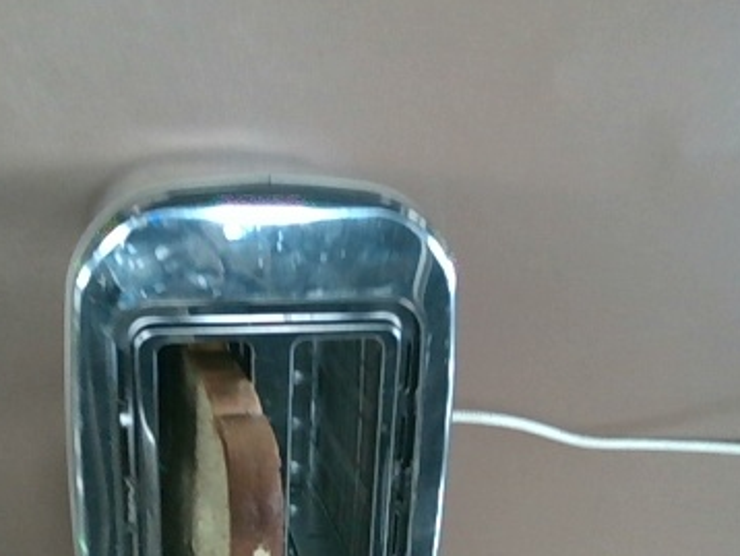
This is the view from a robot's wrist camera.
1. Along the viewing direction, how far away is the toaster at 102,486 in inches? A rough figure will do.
about 12 inches
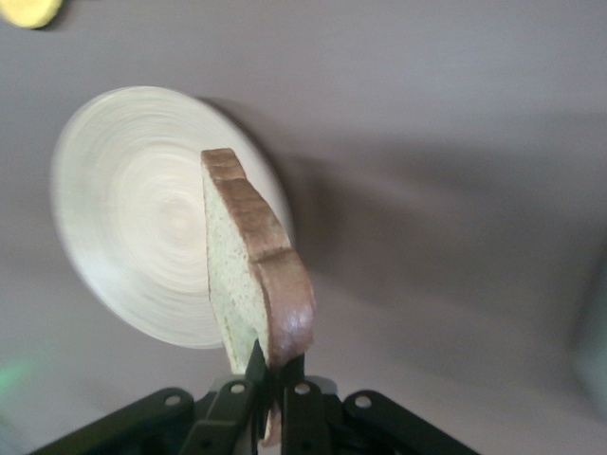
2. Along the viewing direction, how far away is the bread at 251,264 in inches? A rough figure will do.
about 6 inches
